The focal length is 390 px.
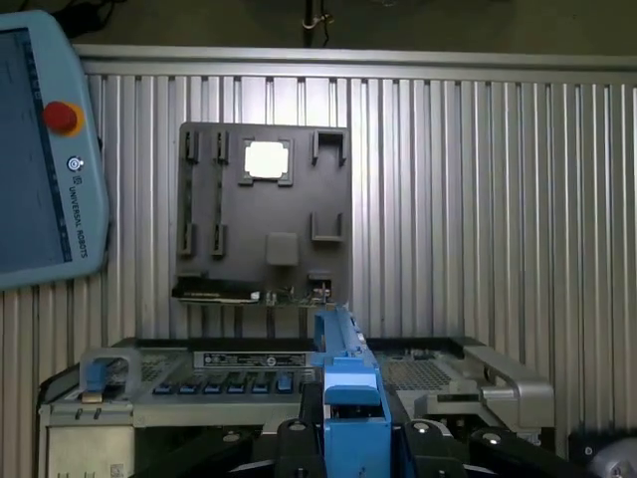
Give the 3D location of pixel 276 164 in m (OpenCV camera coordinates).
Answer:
(-0.048, -0.092, 0.457)

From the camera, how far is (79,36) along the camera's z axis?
128.6 cm

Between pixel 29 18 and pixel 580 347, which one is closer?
pixel 29 18

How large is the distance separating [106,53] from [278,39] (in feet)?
3.234

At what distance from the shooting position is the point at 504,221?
1.620 ft

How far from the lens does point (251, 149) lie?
0.456 metres

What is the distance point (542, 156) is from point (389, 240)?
228mm

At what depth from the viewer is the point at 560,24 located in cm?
138.4

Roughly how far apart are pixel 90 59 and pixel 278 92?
0.764ft

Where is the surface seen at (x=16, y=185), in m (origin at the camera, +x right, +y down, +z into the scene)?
(-0.335, -0.064, 0.430)

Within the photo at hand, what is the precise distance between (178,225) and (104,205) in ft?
0.275

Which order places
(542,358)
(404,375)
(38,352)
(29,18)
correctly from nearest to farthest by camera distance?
(404,375) → (29,18) → (38,352) → (542,358)

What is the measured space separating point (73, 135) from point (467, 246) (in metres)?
0.475

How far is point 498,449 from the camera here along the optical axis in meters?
0.090

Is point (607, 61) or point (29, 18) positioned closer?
point (29, 18)

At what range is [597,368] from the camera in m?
0.496

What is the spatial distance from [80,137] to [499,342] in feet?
1.796

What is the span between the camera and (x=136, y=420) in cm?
30.1

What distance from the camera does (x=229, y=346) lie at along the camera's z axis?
0.458 meters

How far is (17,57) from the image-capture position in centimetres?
42.3

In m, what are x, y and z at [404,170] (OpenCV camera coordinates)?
(0.108, -0.091, 0.487)

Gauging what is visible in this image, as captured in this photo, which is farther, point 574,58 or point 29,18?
point 574,58

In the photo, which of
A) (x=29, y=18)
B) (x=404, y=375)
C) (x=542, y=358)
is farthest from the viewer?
(x=542, y=358)
